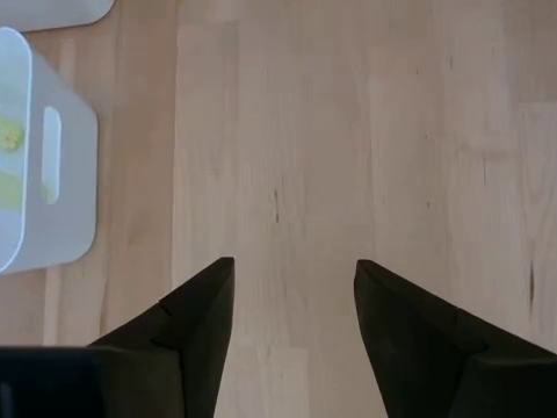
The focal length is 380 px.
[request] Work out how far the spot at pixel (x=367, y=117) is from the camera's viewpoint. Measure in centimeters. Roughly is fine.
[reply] I'd say 27 centimeters.
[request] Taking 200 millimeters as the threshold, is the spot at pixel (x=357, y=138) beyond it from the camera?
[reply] Yep.
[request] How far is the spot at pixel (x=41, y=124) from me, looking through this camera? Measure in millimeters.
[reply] The spot at pixel (x=41, y=124) sits about 203 millimeters away.
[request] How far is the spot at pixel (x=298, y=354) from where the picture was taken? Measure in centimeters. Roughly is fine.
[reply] Maybe 25 centimeters.
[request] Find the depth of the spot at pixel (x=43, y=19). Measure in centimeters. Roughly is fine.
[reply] It's roughly 27 centimeters from the lens.
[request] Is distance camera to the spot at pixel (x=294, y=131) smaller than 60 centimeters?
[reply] Yep.
